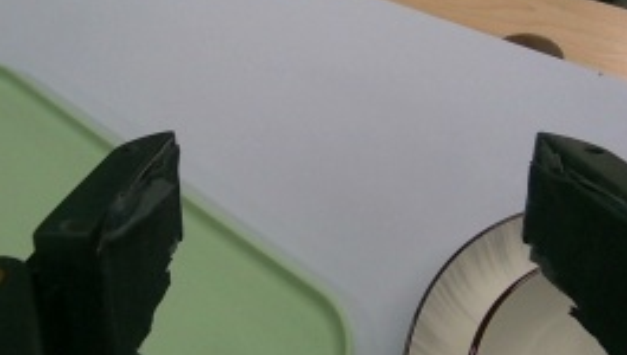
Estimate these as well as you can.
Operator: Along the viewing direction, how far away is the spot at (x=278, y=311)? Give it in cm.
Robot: 26.8
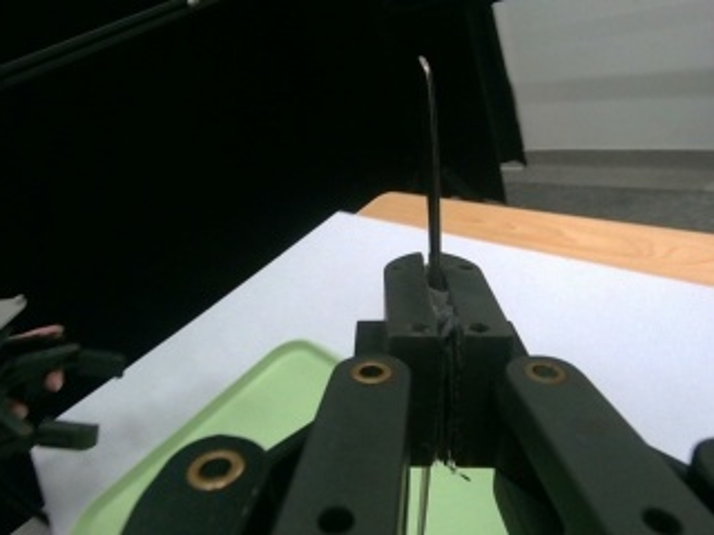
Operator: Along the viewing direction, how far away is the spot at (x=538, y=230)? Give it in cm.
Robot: 57.6
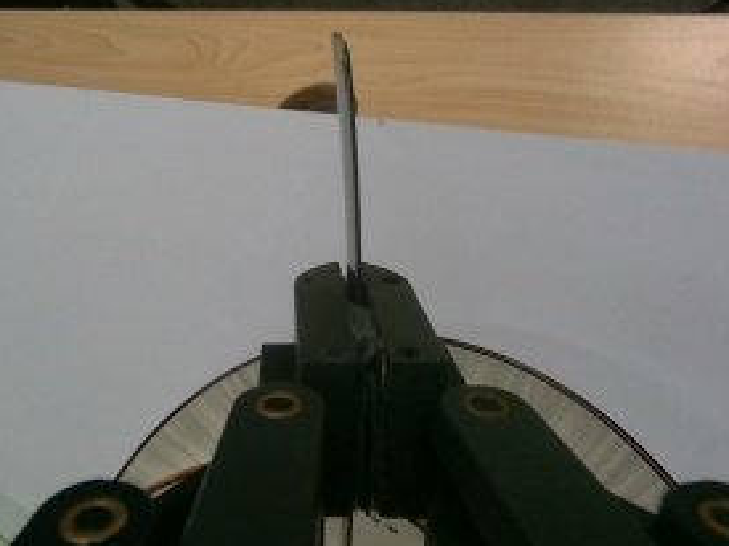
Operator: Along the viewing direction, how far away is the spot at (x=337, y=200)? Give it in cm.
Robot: 25.6
